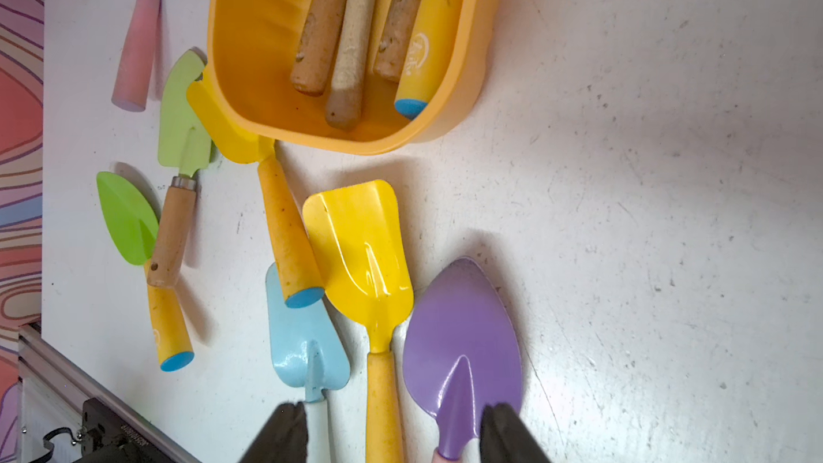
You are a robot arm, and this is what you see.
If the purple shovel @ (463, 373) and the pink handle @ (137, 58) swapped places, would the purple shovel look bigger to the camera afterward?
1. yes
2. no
2
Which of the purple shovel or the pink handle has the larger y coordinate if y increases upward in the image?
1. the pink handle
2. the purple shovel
1
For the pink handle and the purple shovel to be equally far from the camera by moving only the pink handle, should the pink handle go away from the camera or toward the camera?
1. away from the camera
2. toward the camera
2
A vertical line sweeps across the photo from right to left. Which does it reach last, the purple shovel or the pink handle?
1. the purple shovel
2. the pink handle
2
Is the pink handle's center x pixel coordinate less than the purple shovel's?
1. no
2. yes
2
